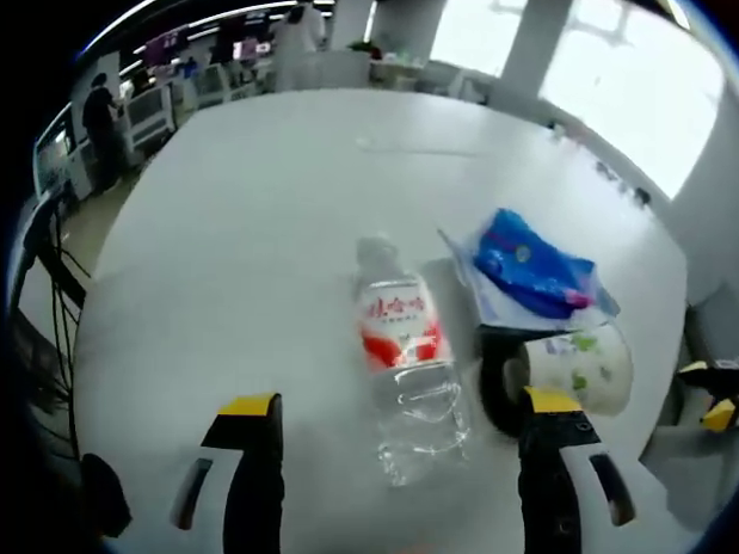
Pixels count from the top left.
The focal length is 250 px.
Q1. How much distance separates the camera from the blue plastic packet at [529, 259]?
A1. ~21.4 cm

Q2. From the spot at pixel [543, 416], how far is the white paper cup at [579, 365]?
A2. ~8.0 cm

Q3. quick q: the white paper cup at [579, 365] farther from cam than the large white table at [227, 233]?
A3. nope

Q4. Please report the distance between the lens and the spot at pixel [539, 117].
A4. ~184.8 cm

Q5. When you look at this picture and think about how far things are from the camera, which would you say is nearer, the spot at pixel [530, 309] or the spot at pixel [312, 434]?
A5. the spot at pixel [312, 434]

